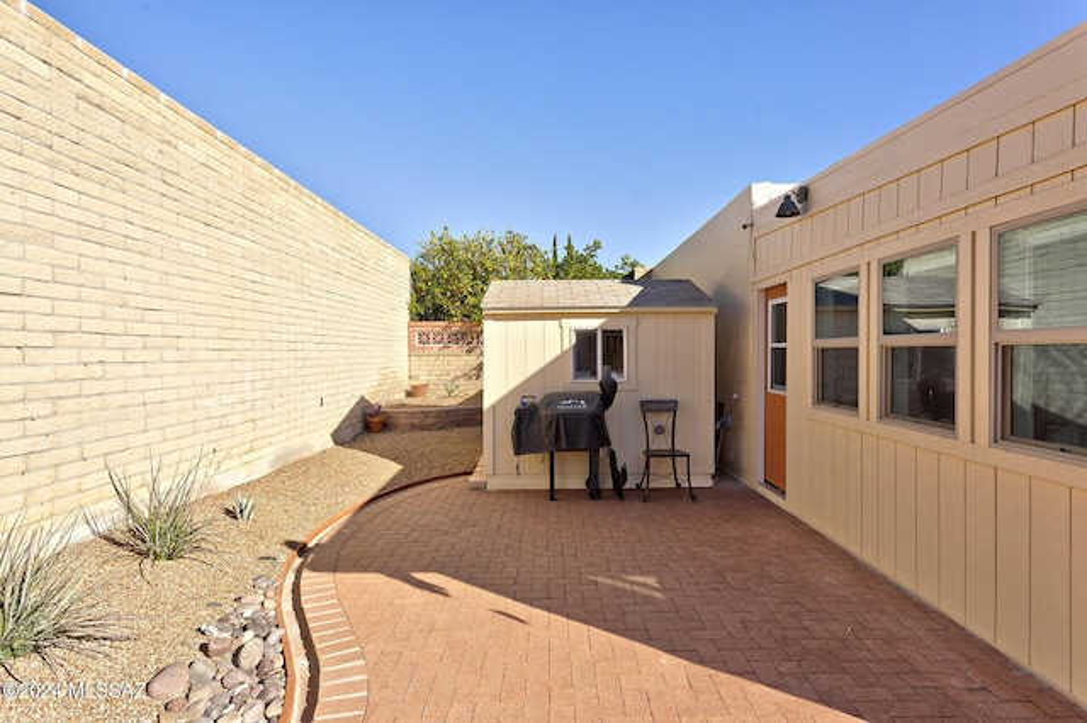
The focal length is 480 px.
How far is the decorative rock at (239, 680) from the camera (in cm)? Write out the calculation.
Edge pixels: (221, 678), (257, 679)
True span ≈ 19.9 cm
Span in pixels = √((257 − 221)² + (679 − 678)²) = 36 px
Distance from the camera = focal length × true span / span in pixels = 480 × 19.9 / 36 = 265.3 cm
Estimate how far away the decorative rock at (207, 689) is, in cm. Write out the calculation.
Edge pixels: (188, 699), (220, 685)
True span ≈ 18.5 cm
Span in pixels = √((220 − 188)² + (699 − 685)²) = 35 px
Distance from the camera = focal length × true span / span in pixels = 480 × 18.5 / 35 = 253.7 cm
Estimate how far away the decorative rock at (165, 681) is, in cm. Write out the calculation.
Edge pixels: (147, 682), (189, 682)
True span ≈ 22.0 cm
Span in pixels = 189 − 147 = 42 px
Distance from the camera = focal length × true span / span in pixels = 480 × 22.0 / 42 = 251.4 cm
